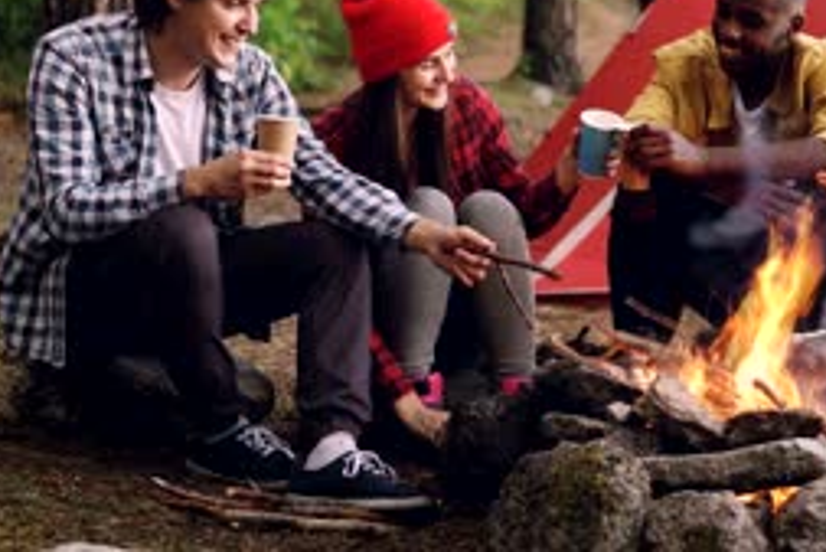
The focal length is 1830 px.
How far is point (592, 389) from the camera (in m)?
3.928
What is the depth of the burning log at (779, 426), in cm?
369.5
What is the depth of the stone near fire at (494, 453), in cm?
405.9
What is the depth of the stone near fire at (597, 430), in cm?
381.6
